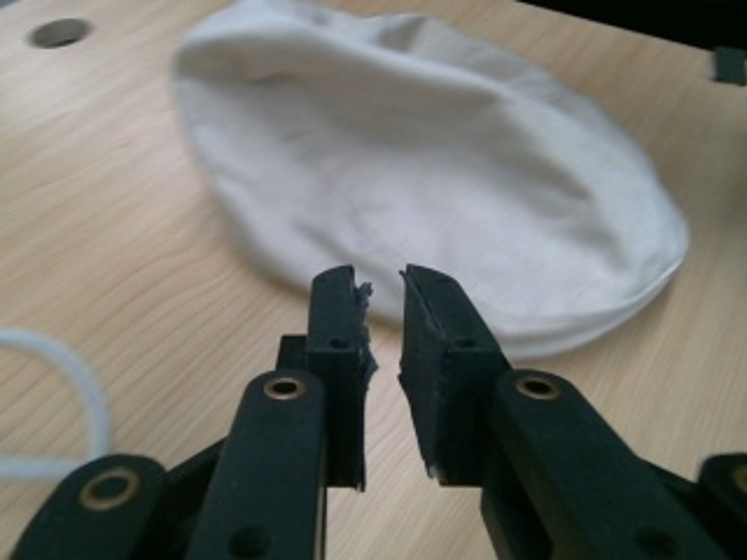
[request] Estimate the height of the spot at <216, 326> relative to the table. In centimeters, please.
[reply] 0.0 cm.
